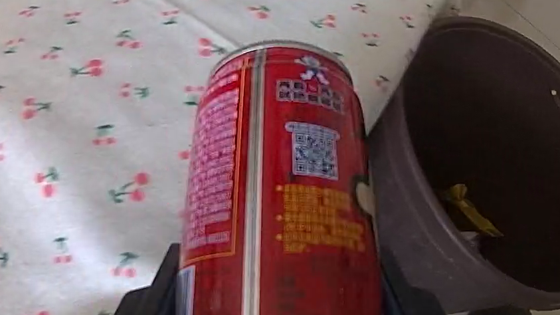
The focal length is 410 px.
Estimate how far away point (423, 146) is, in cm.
48.0
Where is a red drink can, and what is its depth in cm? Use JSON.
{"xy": [278, 200], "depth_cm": 8.5}
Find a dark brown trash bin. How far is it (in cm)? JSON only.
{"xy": [435, 274], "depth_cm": 25.6}
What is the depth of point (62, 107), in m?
0.18
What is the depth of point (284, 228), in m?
0.08
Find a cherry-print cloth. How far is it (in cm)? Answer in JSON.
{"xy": [28, 34], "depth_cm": 20.2}
